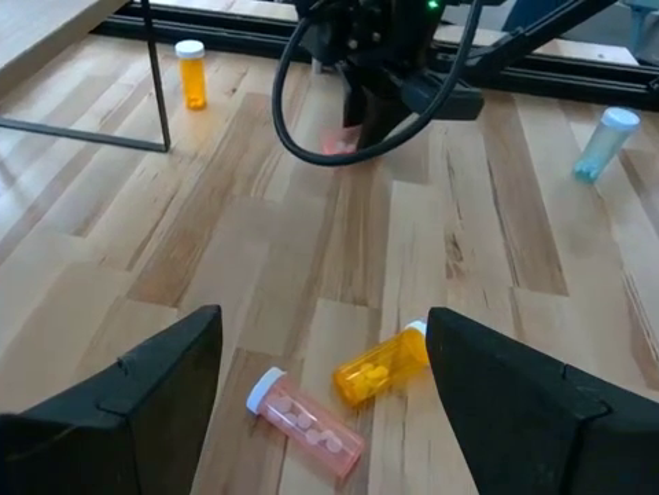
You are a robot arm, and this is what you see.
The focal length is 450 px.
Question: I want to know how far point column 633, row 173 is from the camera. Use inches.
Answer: It's roughly 17.7 in from the lens.

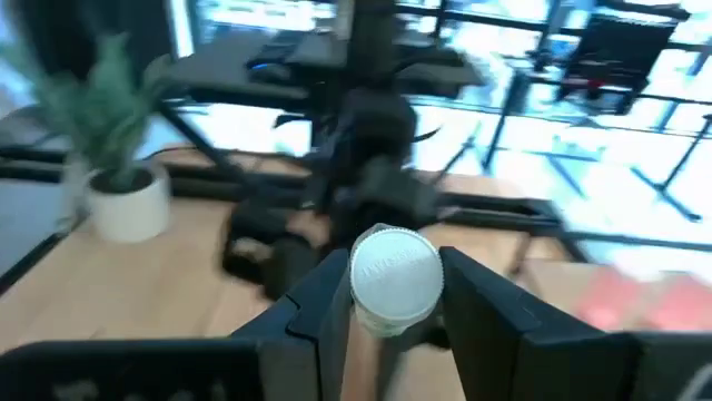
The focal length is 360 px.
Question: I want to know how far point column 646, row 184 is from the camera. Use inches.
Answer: It's roughly 107.3 in from the lens.

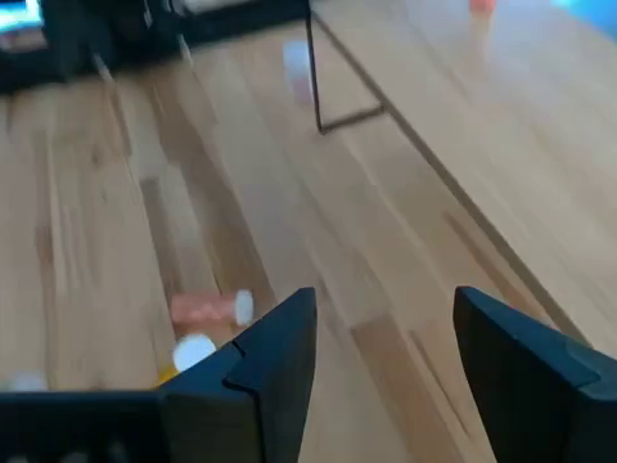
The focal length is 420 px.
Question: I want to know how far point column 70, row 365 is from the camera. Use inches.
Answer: It's roughly 13.7 in from the lens.

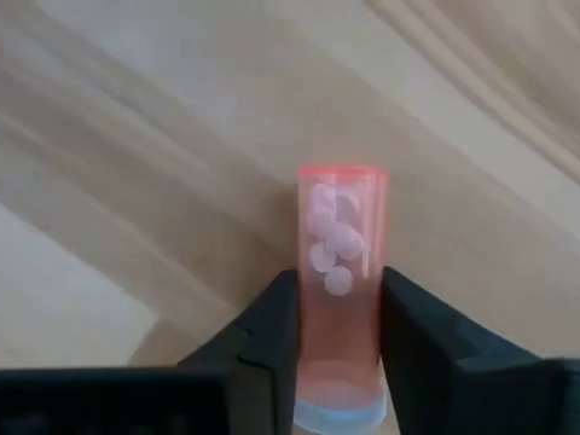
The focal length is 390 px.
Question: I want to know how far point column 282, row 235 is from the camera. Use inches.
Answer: It's roughly 4.4 in from the lens.

